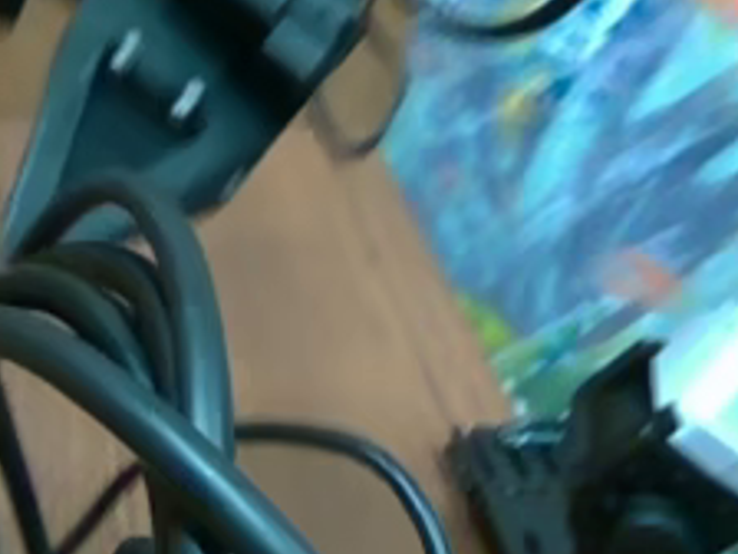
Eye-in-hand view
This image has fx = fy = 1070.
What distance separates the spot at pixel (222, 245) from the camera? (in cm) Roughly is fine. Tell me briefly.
Roughly 80cm.
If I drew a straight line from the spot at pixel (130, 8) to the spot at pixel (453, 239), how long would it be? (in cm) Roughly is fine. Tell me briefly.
83cm or so.
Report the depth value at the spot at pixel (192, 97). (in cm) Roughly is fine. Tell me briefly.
Estimated at 29cm.
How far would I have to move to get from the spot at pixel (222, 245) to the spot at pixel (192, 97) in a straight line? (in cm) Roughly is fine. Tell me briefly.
approx 51cm
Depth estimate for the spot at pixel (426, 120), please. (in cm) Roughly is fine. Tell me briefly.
Close to 101cm.
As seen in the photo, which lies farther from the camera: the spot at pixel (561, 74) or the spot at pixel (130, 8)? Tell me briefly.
The spot at pixel (561, 74).
